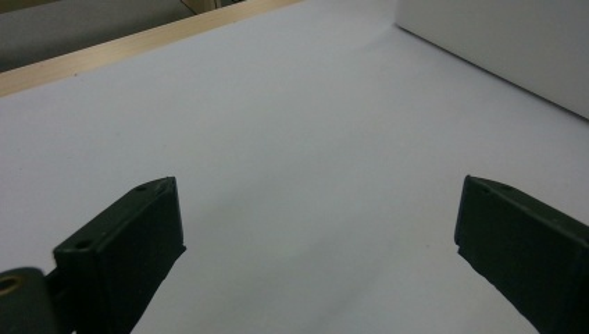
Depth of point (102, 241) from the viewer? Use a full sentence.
The range from the camera to point (102, 241) is 2.4 in.
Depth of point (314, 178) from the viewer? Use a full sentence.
The range from the camera to point (314, 178) is 9.5 in.
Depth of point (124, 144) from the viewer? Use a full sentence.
The range from the camera to point (124, 144) is 10.5 in.
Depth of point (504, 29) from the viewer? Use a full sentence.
The range from the camera to point (504, 29) is 11.5 in.
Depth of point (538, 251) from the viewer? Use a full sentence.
The range from the camera to point (538, 251) is 2.8 in.
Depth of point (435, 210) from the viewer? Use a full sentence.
The range from the camera to point (435, 210) is 8.7 in.
